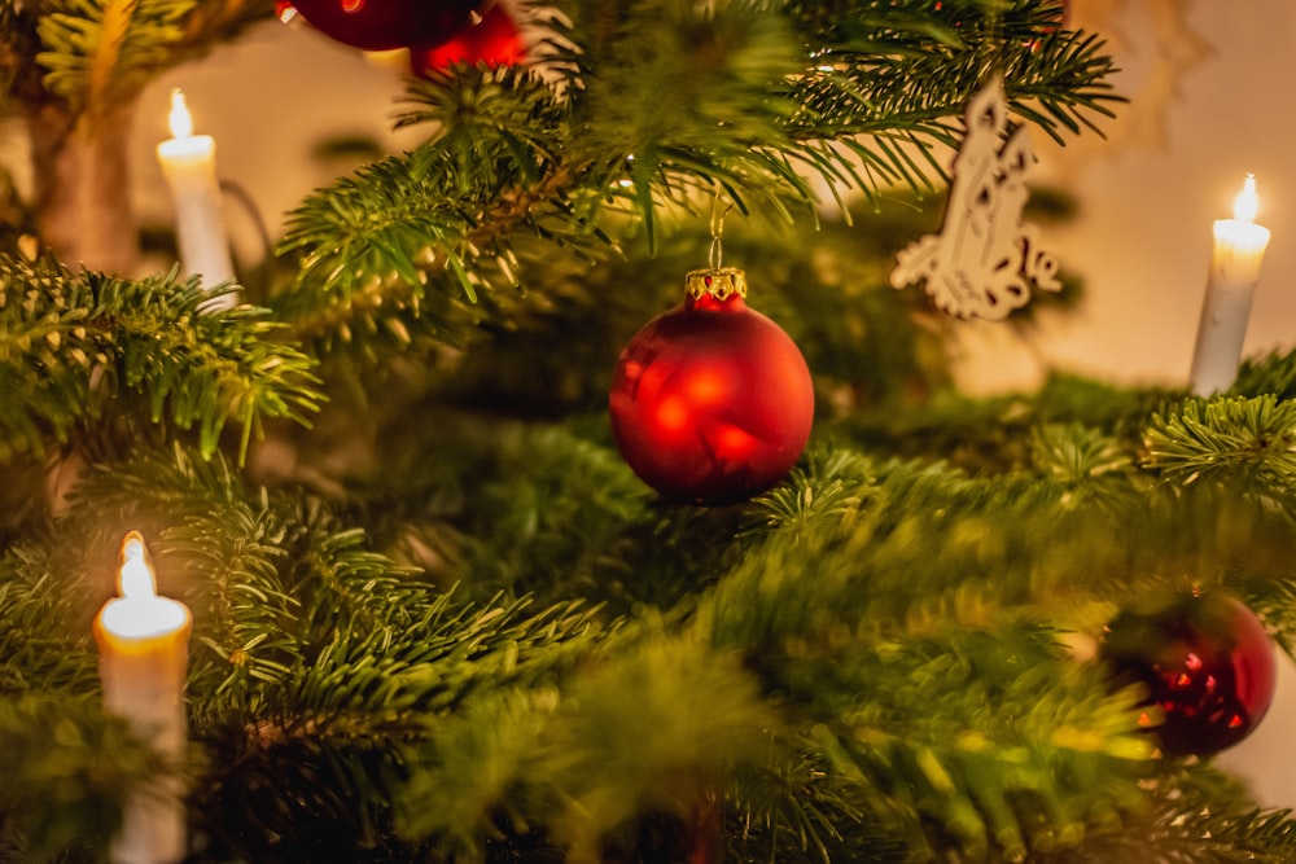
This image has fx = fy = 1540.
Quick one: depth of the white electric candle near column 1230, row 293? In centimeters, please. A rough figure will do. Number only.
54

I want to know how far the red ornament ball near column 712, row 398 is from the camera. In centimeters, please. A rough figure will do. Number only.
44

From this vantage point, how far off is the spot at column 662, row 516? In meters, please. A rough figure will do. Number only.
0.53

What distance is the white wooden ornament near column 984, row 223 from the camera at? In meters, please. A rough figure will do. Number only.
0.49

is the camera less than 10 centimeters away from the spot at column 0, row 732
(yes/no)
no

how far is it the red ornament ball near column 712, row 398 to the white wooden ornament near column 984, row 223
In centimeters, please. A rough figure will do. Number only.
12

